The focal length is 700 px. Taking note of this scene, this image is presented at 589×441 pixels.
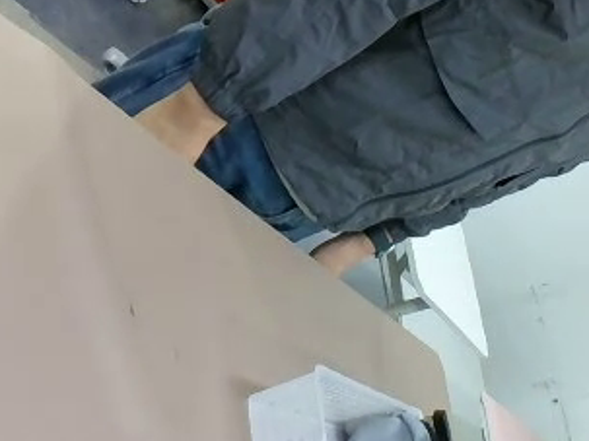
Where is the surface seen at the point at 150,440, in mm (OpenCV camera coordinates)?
(-103, 148, 463)

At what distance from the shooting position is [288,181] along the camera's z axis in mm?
812

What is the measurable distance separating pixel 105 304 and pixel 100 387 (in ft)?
0.200

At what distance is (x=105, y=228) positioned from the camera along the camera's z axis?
503 mm

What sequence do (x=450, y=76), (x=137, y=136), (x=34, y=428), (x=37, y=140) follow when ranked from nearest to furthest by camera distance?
1. (x=34, y=428)
2. (x=37, y=140)
3. (x=137, y=136)
4. (x=450, y=76)

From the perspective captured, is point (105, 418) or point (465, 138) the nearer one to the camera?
point (105, 418)

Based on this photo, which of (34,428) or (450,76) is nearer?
(34,428)

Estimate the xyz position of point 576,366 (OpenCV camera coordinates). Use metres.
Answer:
(1.527, 0.766, 3.525)

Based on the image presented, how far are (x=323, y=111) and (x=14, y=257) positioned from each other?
43.7 centimetres

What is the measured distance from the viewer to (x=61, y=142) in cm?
48.5

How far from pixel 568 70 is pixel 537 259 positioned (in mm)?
3169

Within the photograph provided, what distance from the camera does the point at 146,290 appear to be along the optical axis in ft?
1.712

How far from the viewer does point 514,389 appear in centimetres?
364.2

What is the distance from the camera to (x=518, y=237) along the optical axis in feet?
11.619

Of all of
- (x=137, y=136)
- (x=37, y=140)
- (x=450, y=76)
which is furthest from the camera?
(x=450, y=76)

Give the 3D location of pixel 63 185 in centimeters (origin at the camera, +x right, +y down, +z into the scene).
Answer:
(-16.0, -2.8, 47.2)

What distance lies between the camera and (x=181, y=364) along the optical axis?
0.529 meters

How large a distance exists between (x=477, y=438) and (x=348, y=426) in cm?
165.9

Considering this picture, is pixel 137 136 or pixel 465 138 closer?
pixel 137 136

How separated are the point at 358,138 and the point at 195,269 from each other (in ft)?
0.885

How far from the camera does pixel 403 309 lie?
153.4 cm

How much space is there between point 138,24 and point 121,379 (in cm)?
220.5

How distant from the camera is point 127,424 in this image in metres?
0.448
